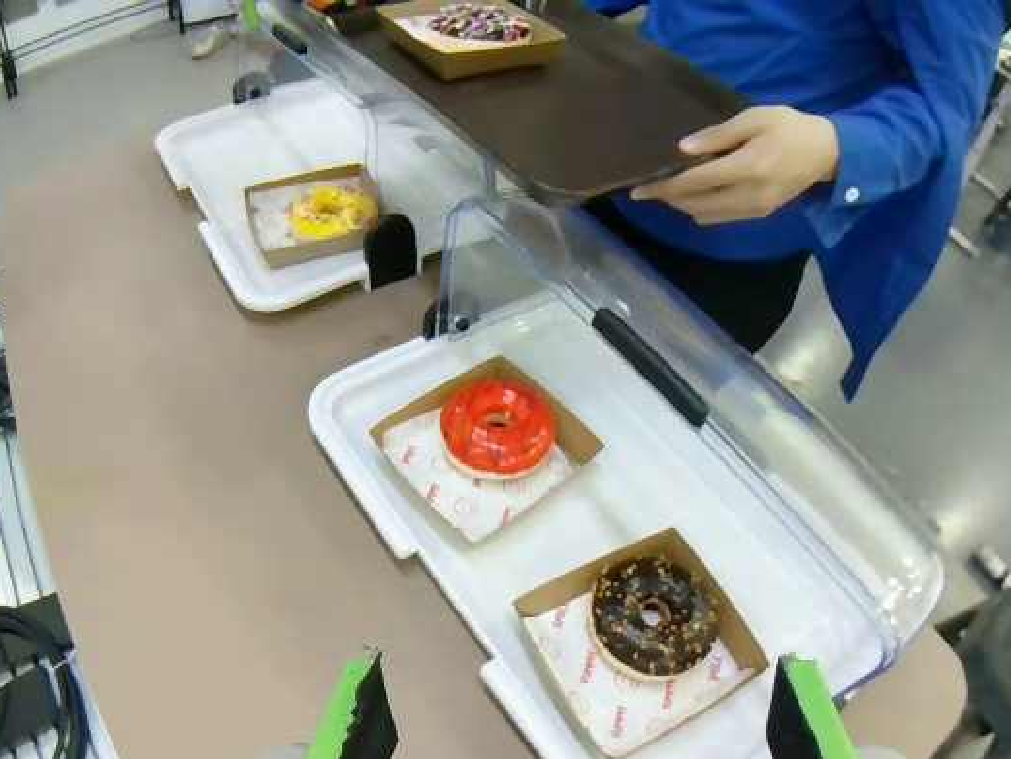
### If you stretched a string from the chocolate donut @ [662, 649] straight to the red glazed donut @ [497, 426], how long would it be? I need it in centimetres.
It comes to 21.7 cm.

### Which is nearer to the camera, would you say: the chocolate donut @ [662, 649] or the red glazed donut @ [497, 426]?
The chocolate donut sits closer.

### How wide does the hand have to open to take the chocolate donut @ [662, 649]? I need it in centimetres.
That'd be about 9.0 cm.

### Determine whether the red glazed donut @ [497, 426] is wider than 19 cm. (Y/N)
N

